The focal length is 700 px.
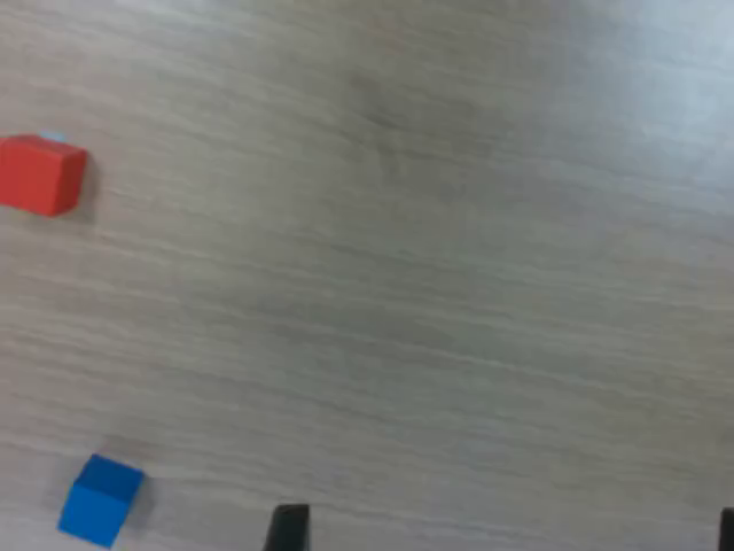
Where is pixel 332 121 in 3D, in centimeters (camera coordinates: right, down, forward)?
(-1.4, -6.6, 29.5)

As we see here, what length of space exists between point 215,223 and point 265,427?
99 millimetres

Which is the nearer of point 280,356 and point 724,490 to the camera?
point 280,356

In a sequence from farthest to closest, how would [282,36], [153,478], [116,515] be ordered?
[153,478] > [116,515] > [282,36]

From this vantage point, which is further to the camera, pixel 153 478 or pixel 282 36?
pixel 153 478

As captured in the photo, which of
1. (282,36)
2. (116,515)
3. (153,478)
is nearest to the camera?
(282,36)

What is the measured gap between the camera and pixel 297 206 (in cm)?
30.3

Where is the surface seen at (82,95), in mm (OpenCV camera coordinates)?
(-116, -75, 290)

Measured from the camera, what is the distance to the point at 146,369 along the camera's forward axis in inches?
12.60

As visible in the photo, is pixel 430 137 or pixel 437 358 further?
pixel 437 358

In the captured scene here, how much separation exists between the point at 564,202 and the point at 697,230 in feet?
0.20

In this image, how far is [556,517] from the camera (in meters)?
0.34

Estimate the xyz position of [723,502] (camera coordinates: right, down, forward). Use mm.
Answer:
(173, 109, 343)

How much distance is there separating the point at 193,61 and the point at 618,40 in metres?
0.17

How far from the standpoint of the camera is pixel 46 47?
28.5 cm

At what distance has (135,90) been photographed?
0.952 feet

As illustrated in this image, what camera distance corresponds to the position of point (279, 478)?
0.34 metres

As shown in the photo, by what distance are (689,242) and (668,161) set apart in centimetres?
3.8

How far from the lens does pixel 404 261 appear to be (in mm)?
310

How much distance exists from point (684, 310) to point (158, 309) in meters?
0.24

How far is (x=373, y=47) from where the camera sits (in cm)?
28.8

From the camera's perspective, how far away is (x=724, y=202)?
307 mm

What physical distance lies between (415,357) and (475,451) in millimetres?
56
